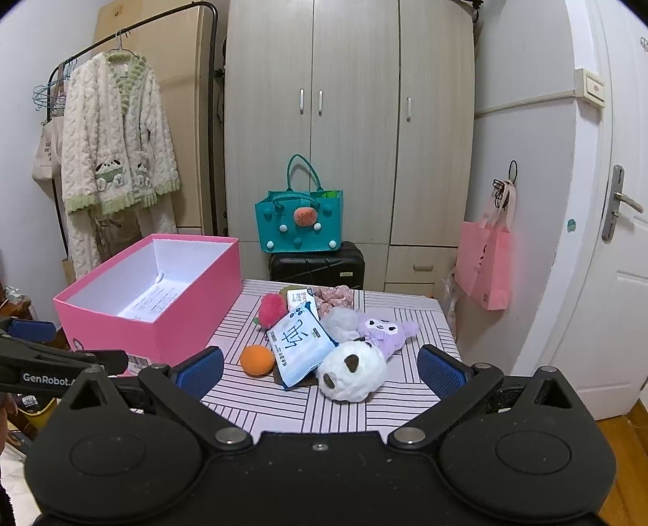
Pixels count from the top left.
Not the length, the width: how wide is the red fuzzy toy? -> ~0.051 m
Depth to the orange ball @ (x=257, y=358), please. -> ~0.359 m
Teleop here, how wide is the orange ball @ (x=257, y=358) so I can set the jaws? -> ~0.045 m
Looking at this photo, what's the depth of the purple plush? -> ~0.405 m
How much distance separates the camera from the red fuzzy toy? -> ~0.437 m
